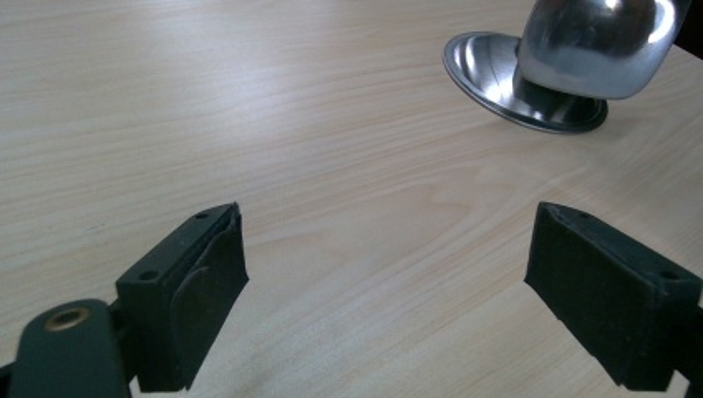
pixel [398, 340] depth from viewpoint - 15.6 centimeters
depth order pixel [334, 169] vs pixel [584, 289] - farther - pixel [334, 169]
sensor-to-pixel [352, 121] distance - 24.0 centimeters
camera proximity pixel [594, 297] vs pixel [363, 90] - pixel [594, 297]
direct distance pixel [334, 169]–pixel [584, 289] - 15.2 centimeters
